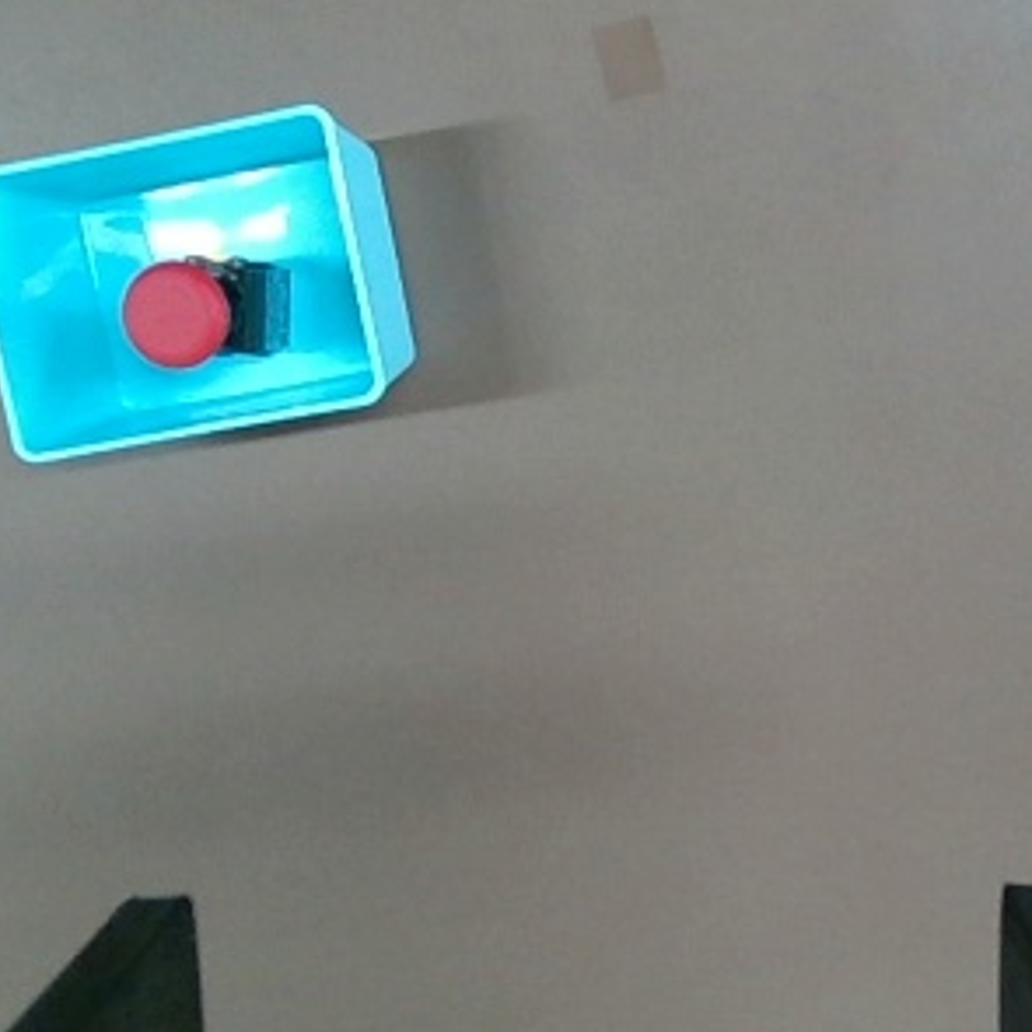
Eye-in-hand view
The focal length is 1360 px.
Prompt: Planning a pinch grasp: is the red button @ column 173, row 306 narrower than the 0.017 meters finger gap? (Y/N)
Response: N

Prompt: Tell me which of the red button @ column 173, row 306 and the blue bin @ column 274, row 187 sits nearer to the lens.
Response: red button

